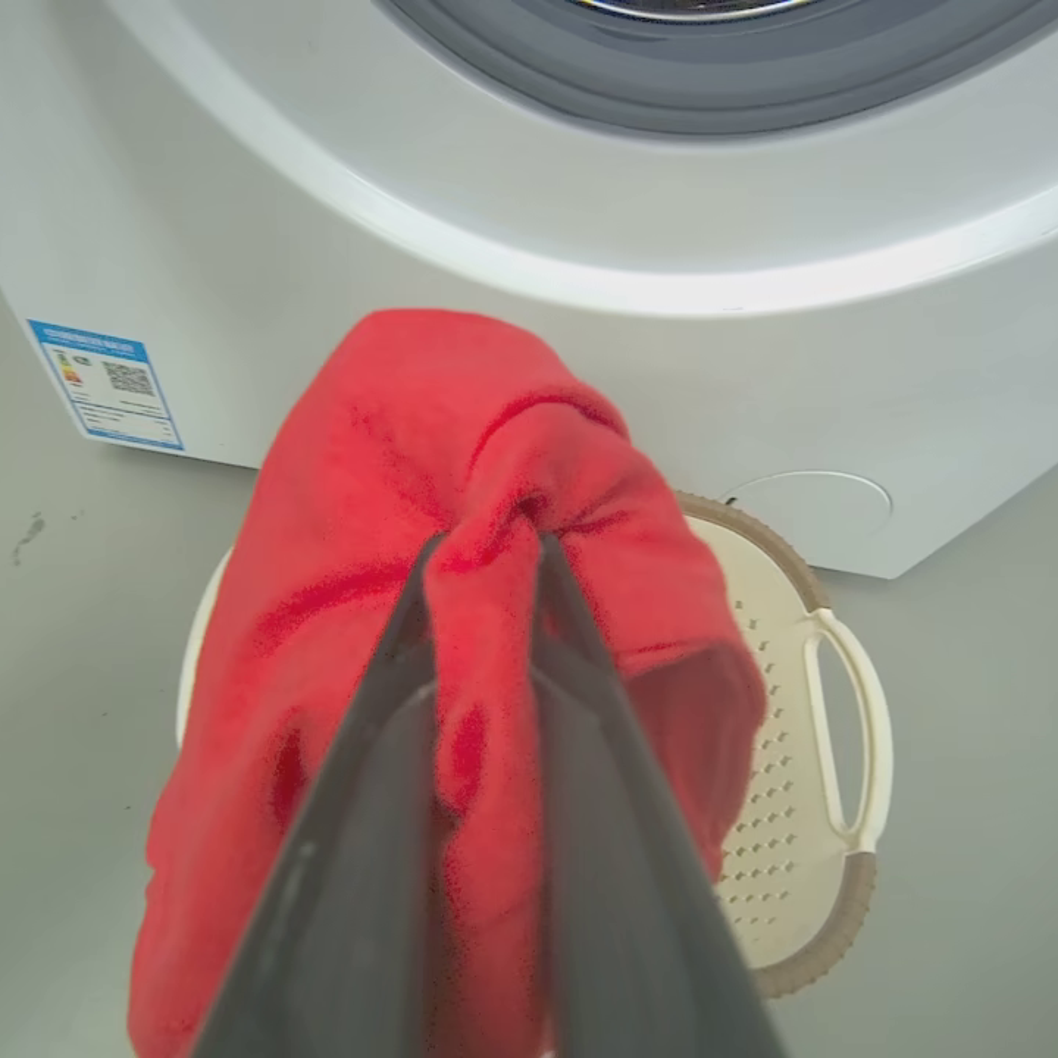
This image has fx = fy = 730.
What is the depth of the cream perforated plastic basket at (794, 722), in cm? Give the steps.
Physical size ≈ 20.7 cm
Endpoints: (779, 539), (817, 978)
Apparent size = sqrt((817 - 779)^2 + (978 - 539)^2) = 441 px
Depth = focal length * physical size / apparent size = 730 * 20.7 / 441 = 34.3 cm
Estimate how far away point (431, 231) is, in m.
0.343
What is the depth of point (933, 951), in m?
0.433
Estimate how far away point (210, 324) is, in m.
0.397
